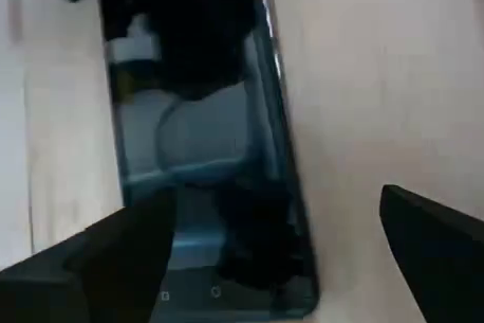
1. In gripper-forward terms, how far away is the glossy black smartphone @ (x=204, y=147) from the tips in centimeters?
3.5
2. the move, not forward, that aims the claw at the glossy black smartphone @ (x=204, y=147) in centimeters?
2.9 to the left, 0.5 up
